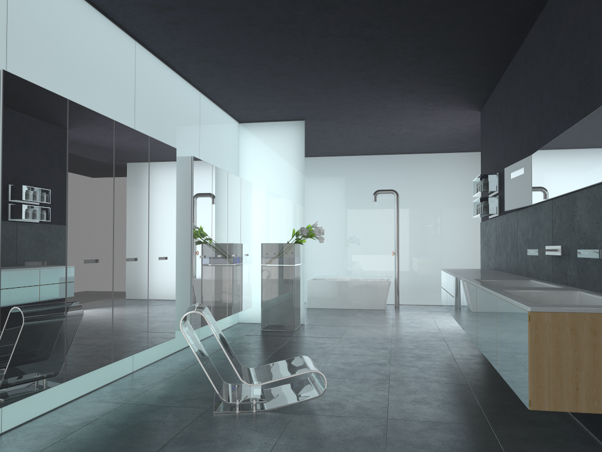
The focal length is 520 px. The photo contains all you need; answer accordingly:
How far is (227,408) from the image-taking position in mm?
4506

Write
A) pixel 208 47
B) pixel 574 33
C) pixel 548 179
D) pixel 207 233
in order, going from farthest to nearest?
pixel 207 233
pixel 208 47
pixel 548 179
pixel 574 33

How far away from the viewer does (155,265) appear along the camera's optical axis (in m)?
5.57

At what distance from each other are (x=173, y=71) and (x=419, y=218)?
7.81 metres

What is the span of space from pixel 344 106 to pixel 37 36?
209 inches

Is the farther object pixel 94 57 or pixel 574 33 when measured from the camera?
pixel 94 57

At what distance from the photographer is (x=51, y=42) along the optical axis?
14.8ft

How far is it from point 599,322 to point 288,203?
7.23 m

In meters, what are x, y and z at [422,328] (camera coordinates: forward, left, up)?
(9.14, -2.14, -1.60)

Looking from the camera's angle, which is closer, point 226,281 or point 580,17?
point 580,17

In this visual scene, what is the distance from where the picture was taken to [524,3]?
507 centimetres

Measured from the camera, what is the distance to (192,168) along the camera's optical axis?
6618mm

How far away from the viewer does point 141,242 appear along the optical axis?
528 cm

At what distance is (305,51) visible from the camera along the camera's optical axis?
20.7 ft

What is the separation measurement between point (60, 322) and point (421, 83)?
19.1 feet

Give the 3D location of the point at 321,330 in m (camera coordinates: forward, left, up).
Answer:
(8.93, -0.36, -1.59)

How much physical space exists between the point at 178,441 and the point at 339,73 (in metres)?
5.19

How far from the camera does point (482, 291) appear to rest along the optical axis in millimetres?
4320

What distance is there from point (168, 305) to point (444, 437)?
334 cm

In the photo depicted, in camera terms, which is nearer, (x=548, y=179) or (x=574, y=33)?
(x=574, y=33)

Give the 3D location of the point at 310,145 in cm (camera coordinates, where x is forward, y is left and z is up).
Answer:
(1202, -22, 213)

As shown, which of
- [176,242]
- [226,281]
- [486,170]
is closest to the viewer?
[176,242]

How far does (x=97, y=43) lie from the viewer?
17.1 ft
